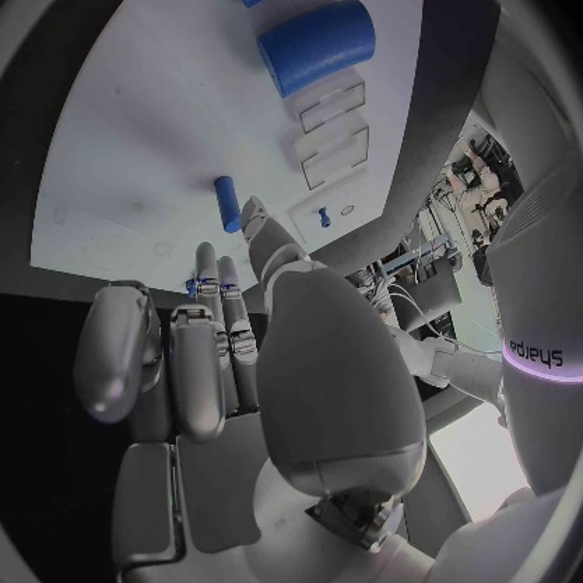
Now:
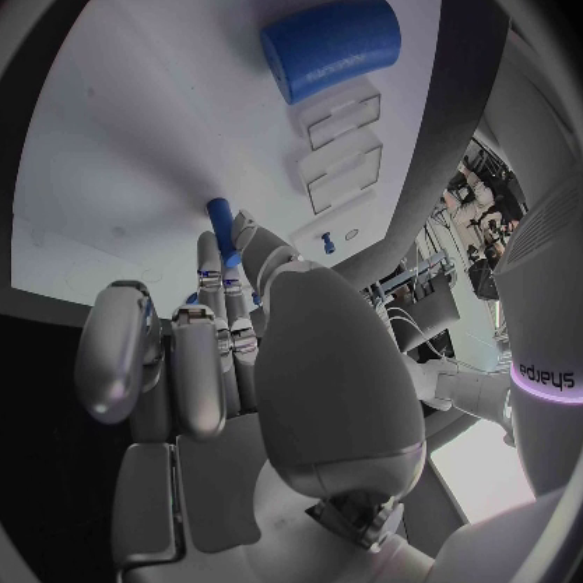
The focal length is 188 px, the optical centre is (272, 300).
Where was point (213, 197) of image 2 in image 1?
[219, 175]
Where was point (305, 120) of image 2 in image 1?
[297, 108]
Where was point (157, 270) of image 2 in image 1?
[168, 242]
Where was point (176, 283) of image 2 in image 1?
[186, 255]
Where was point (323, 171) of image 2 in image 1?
[316, 150]
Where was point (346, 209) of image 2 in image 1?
[340, 185]
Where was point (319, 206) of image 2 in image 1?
[313, 182]
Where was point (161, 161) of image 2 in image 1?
[175, 145]
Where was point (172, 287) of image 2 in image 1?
[182, 259]
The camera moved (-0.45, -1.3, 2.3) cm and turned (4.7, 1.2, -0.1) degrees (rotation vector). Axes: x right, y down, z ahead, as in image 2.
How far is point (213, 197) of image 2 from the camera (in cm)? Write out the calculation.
Same point in image 1: (219, 175)
Lens distortion: too large to triangulate
Depth ≈ 13.6 cm
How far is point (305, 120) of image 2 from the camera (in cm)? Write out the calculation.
Same point in image 1: (297, 108)
Lens distortion: too large to triangulate
Depth ≈ 10.1 cm
